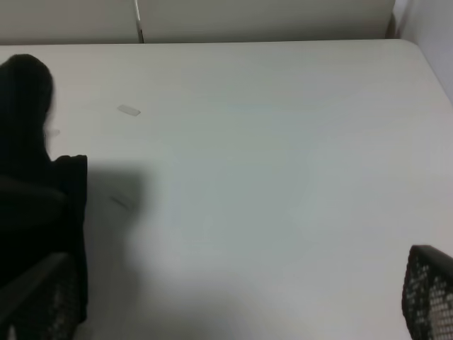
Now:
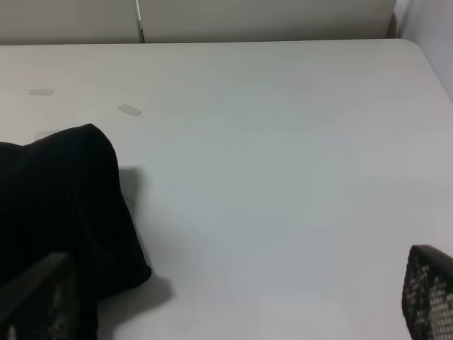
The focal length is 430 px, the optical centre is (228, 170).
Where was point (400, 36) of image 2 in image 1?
[400, 36]
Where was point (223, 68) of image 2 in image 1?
[222, 68]
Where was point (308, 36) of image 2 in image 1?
[308, 36]
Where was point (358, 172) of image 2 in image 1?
[357, 172]
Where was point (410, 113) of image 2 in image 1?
[410, 113]
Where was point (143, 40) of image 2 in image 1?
[142, 40]
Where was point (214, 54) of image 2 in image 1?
[213, 54]
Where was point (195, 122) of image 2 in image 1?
[194, 122]
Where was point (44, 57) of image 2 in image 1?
[43, 57]
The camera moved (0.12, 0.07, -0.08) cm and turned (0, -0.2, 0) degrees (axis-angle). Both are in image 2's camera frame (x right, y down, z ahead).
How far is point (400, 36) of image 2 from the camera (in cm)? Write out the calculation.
Match in image 1: (400, 36)
Lens distortion: small
With the camera's turn undone = (400, 36) rotated by (0, 0.2, 0) degrees = (402, 36)
Disparity in x = 402 - 400 = 2 px, too small to triangulate
Estimated depth ≈ 73.2 cm
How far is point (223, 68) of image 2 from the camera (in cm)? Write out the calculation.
Match in image 1: (222, 68)
Lens distortion: small
With the camera's turn undone = (222, 68) rotated by (0, 0.2, 0) degrees = (224, 68)
Disparity in x = 224 - 223 = 1 px, too small to triangulate
Estimated depth ≈ 63.9 cm
